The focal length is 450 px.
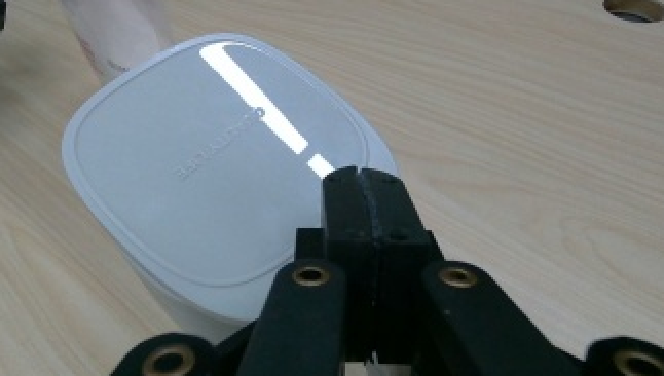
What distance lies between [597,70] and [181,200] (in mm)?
329

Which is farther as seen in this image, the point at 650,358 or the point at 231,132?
the point at 231,132

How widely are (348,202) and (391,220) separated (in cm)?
1.2

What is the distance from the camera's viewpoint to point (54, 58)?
1.260 ft

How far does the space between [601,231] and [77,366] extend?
27.7 cm

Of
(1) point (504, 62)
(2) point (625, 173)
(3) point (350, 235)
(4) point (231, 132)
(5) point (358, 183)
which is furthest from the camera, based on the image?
(1) point (504, 62)

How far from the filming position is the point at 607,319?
0.215 metres

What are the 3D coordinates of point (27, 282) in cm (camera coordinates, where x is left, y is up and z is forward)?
(16.8, -5.2, 24.2)

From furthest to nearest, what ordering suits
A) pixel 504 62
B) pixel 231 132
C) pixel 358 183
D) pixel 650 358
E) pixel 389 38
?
1. pixel 389 38
2. pixel 504 62
3. pixel 231 132
4. pixel 358 183
5. pixel 650 358

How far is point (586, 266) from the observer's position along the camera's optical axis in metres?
0.233

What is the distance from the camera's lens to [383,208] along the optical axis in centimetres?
9.1

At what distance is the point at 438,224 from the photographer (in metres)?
0.254

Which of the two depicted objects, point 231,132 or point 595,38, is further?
point 595,38

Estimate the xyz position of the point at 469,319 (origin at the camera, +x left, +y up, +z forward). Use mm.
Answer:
(-19, -18, 63)

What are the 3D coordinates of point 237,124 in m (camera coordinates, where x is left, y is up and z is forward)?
(0.033, 0.022, 0.152)

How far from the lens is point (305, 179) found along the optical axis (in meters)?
0.138

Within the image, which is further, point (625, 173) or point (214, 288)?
point (625, 173)

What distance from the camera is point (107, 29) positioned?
9.37 inches

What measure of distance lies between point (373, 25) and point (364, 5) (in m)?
0.037

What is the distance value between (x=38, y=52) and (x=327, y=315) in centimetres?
44.6

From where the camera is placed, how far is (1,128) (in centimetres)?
32.7

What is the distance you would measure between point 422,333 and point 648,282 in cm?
20.6

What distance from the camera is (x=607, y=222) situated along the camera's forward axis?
0.249 m
